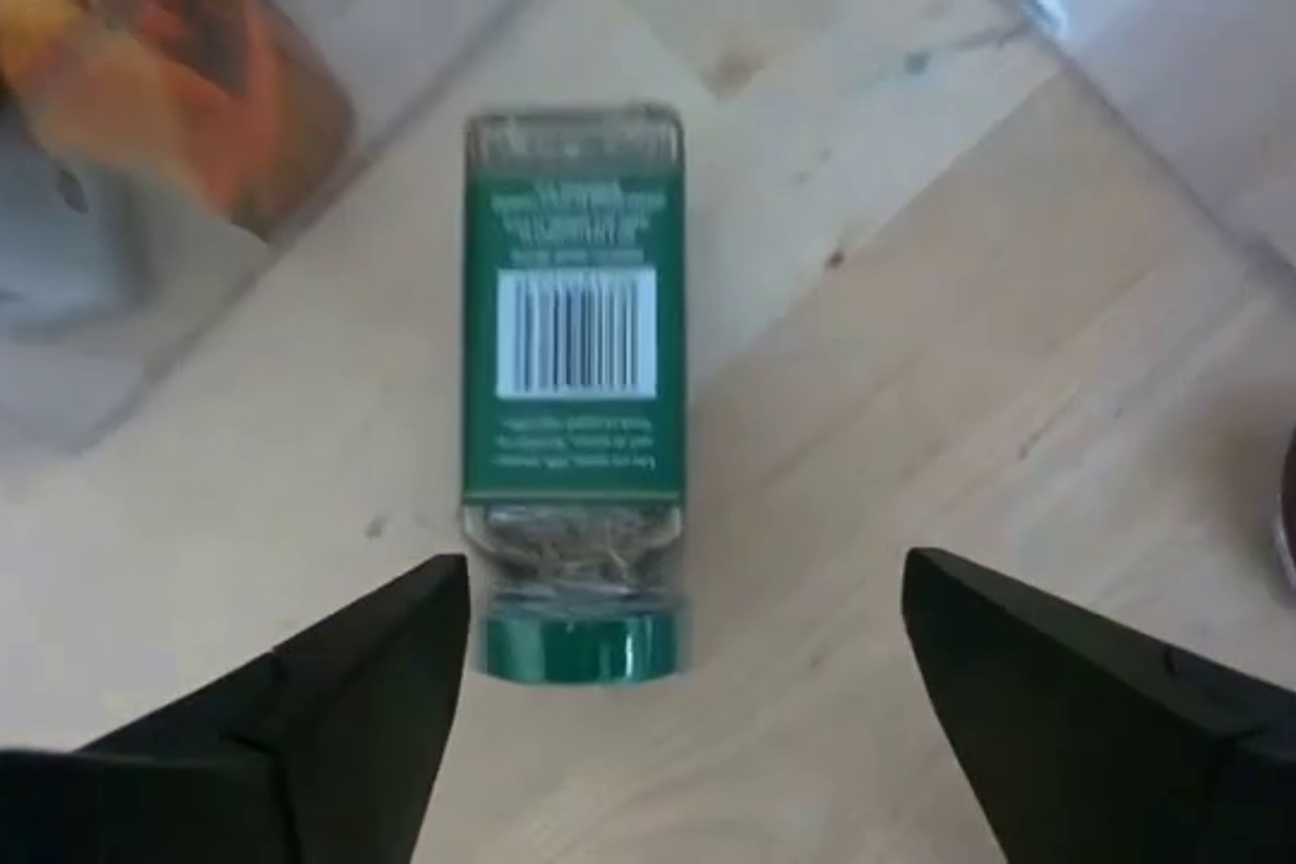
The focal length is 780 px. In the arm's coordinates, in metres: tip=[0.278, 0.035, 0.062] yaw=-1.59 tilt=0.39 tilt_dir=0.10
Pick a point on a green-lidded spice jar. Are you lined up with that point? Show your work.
Green-lidded spice jar: at (572, 169)
Going straight down, the gripper lands at: (675, 554)
Gap right in the picture ≈ -0.017 m
Gap up in the picture ≈ 0.067 m
Picture right, in the arm's axes = (cos(yaw), sin(yaw)) = (cos(-1.59), sin(-1.59)) = (-0.019, -1.000)
Picture up, in the arm's axes = (-sin(yaw), cos(yaw)) = (1.000, -0.019)
Move = gap right × picture right + gap up × picture up = -0.017 × (-0.019, -1.000) + 0.067 × (1.000, -0.019) = (0.067, 0.016) m
Target = tip + move = (0.278, 0.035) + (0.067, 0.016) = (0.345, 0.051) m
Distance to move = √(0.067² + 0.016²) = 0.069 m
Lined up (within 0.02 m)? 0.069 ≥ 0.02, so no
